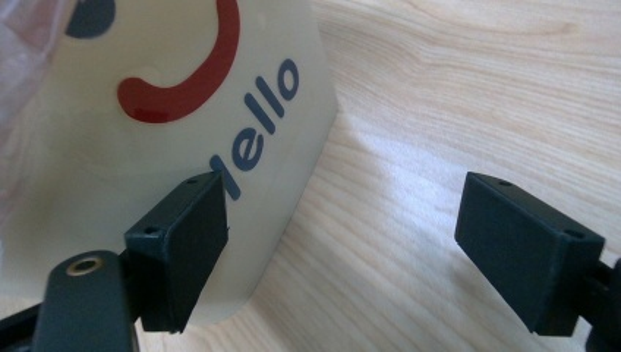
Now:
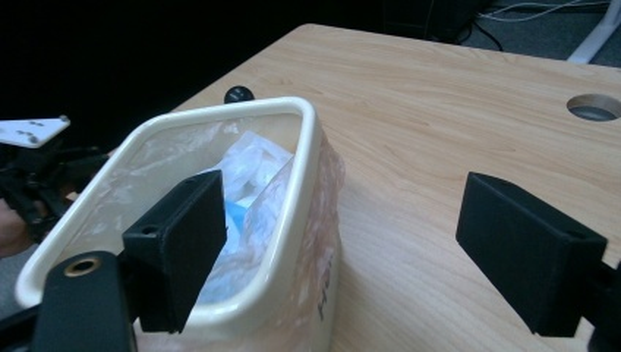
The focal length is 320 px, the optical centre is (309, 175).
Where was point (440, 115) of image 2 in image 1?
out of view
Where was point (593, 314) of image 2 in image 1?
on the gripper
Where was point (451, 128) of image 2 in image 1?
out of view
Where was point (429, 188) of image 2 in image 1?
[491, 56]
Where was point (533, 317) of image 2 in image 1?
on the gripper
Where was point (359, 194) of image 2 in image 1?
[350, 81]
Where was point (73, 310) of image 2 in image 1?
on the gripper
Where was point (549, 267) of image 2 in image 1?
on the gripper
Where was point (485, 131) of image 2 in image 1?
out of view
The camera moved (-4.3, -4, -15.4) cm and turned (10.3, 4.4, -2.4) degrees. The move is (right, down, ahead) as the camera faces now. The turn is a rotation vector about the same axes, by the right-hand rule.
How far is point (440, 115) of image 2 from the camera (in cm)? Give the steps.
Match in image 1: out of view, so can't triangulate
Depth by eye ≈ 40.2 cm
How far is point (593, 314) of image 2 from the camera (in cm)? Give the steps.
Match in image 1: it moves with the camera, so can't triangulate
Depth by eye ≈ 6.3 cm
